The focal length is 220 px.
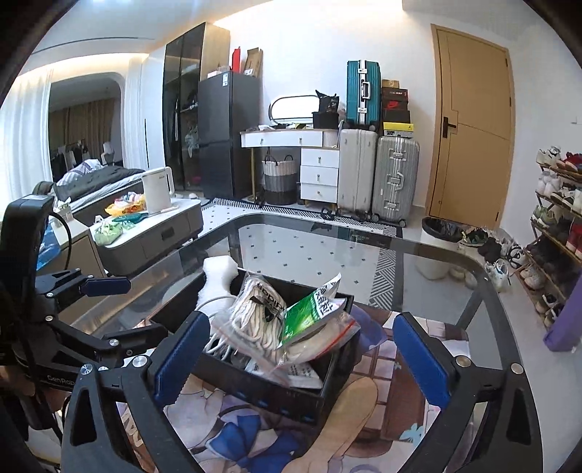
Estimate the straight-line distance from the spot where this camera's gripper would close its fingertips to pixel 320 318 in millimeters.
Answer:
35

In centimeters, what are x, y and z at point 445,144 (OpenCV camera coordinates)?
(136.9, -103.4, 162.6)

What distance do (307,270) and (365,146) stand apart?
4.986ft

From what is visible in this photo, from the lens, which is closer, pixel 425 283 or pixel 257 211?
pixel 425 283

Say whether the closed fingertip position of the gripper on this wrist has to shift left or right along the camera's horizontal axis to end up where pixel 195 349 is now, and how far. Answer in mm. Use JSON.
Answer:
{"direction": "left", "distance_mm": 47}

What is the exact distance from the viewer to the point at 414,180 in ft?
5.018

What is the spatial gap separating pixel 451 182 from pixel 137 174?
2.979 metres

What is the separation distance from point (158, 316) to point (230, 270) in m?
0.094

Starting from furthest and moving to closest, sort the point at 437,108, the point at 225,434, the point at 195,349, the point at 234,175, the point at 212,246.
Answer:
1. the point at 234,175
2. the point at 437,108
3. the point at 212,246
4. the point at 225,434
5. the point at 195,349

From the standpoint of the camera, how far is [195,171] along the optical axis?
8.043ft

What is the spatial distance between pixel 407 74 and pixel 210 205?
2.428 m

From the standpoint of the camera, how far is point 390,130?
151.0 cm

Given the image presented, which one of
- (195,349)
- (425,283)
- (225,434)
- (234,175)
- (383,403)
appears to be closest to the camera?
(195,349)

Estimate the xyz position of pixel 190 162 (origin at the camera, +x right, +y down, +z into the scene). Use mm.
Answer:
(-1417, -1143, 2416)

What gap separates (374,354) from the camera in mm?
236

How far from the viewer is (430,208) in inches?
78.28

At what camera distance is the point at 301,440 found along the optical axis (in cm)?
14.8

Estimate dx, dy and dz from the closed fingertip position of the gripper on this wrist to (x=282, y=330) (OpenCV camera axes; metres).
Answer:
(-0.018, 0.028, 0.050)

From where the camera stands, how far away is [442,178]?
1.795 m

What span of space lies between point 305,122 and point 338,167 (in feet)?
2.295

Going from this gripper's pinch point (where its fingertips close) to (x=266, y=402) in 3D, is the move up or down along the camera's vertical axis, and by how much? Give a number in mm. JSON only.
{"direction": "down", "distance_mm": 94}

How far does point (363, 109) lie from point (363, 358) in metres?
1.805

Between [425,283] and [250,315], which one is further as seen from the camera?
[425,283]

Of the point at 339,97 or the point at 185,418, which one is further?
the point at 339,97

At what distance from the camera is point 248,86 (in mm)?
1862

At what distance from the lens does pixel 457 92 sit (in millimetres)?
1297

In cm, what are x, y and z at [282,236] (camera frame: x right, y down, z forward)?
(-4.5, -3.9, 53.3)
